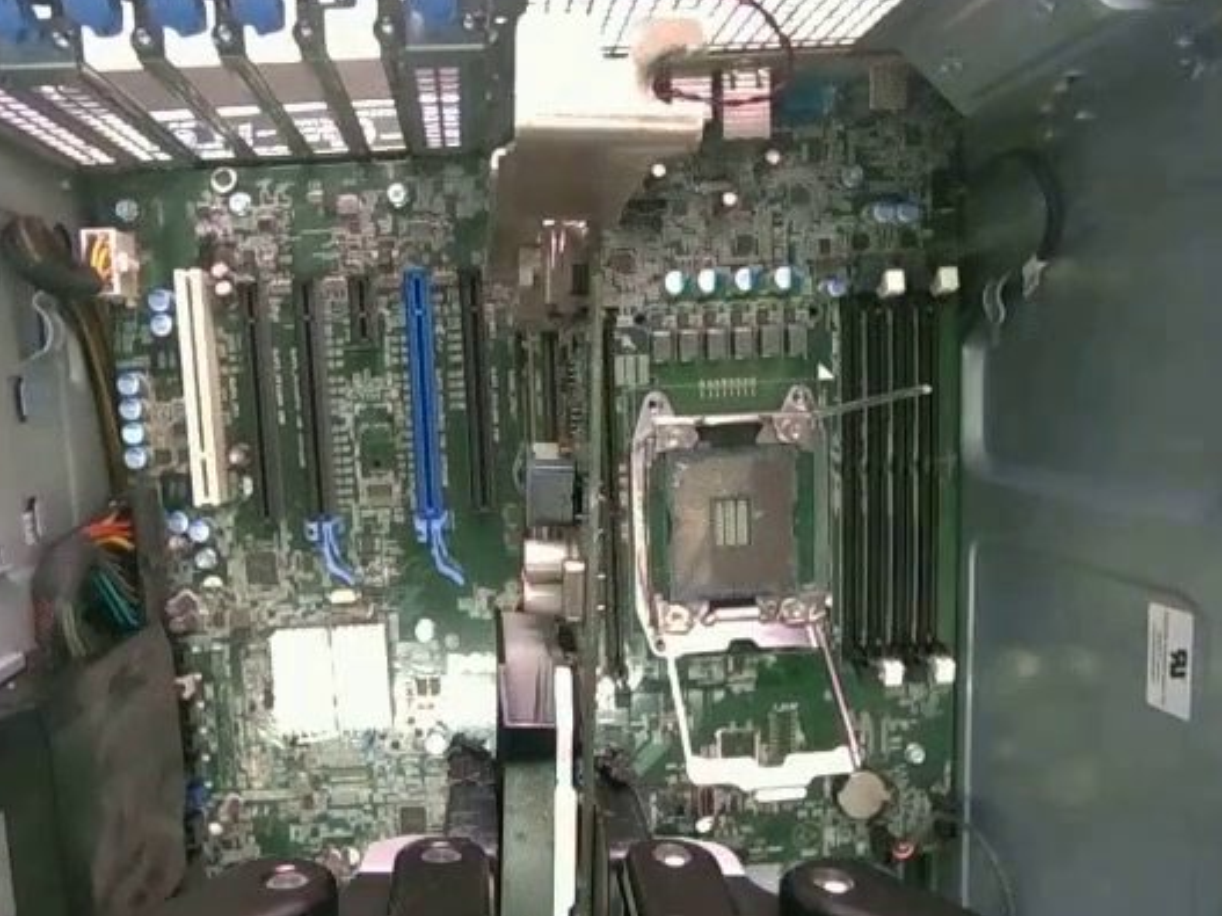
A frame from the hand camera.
Q: If you crop this photo a little at a time from the top edge, which of the square CPU socket or the white connector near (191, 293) gets cut off first? Format: JSON
A: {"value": "the white connector"}
Q: Which direction, left or right, is a sideways-moving arm going if it passes over the white connector before the square CPU socket? Format: JSON
A: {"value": "right"}
Q: If the camera pans right, does the motherboard near (351, 418) leave the frame later or earlier than whatever is at the centre right now? Format: JSON
A: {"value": "earlier"}
Q: If a spotlight crossed the photo starting at the right edge, would it light the white connector after or before lighting the centre? Format: JSON
A: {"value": "after"}
Q: Should a planner that only sees the right half of the picture be able to grasp the motherboard near (351, 418)? Format: JSON
A: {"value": "no"}
